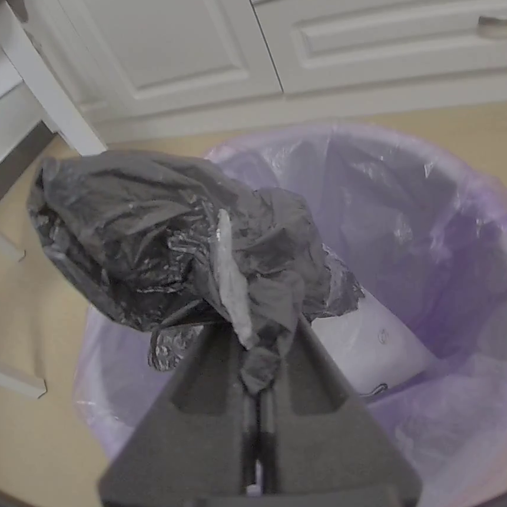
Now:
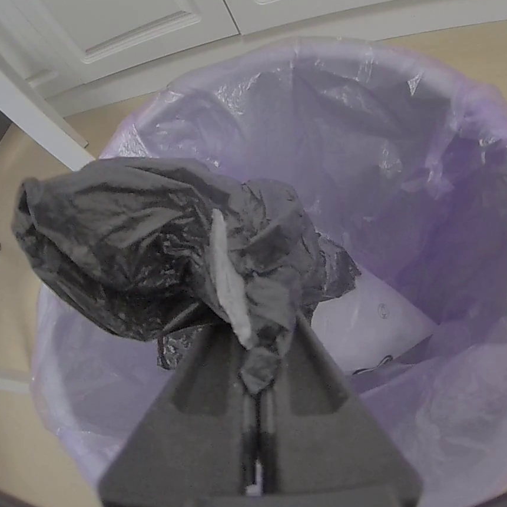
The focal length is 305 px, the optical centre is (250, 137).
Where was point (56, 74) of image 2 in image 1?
[107, 103]
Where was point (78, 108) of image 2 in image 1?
[123, 137]
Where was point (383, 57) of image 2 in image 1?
[405, 142]
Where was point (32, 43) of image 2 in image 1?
[89, 72]
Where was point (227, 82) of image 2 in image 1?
[273, 145]
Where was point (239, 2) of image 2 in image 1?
[286, 64]
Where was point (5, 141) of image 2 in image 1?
[45, 155]
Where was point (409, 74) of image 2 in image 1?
[426, 160]
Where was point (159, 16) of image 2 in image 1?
[211, 67]
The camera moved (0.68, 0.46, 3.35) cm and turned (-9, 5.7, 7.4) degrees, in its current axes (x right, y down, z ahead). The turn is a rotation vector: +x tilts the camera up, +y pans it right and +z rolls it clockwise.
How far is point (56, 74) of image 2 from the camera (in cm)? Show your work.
Same point in image 1: (107, 103)
Lens distortion: too large to triangulate
Depth ~ 64.2 cm
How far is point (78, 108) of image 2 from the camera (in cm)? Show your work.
Same point in image 1: (123, 137)
Lens distortion: too large to triangulate
Depth ~ 74.8 cm
